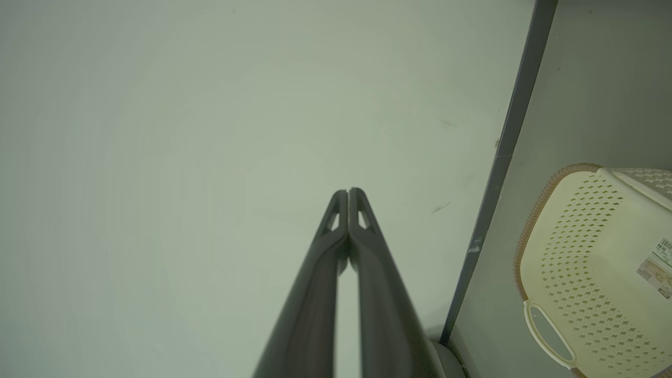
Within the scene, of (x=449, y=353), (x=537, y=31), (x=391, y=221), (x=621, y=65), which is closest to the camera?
(x=621, y=65)

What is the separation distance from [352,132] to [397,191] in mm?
210

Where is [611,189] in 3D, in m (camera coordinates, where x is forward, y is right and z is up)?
(0.361, 0.399, -0.003)

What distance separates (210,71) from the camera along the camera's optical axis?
441 mm

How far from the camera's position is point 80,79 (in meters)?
0.41

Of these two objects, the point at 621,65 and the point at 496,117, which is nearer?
the point at 621,65

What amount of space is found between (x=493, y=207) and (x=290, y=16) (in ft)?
2.11

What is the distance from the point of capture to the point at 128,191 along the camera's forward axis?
1.800ft

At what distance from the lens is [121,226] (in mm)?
578

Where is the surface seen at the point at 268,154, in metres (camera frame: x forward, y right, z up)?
(0.553, -0.148, 0.072)

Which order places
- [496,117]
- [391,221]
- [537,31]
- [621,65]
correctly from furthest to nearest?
1. [391,221]
2. [496,117]
3. [537,31]
4. [621,65]

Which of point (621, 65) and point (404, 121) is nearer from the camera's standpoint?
point (621, 65)

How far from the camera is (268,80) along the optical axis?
1.529 ft

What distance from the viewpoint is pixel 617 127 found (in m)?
0.36

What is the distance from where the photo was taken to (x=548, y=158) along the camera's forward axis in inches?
19.30

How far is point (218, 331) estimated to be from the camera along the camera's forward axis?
31.36 inches

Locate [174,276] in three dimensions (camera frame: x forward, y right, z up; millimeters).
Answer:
(672, -434, -237)

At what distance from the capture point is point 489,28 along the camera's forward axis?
0.47 m

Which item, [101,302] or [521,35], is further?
[101,302]

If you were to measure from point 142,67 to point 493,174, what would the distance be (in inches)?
30.92

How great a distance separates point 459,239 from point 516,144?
1.180 ft

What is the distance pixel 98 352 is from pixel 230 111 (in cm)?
78.8

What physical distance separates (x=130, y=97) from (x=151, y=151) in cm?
10.8
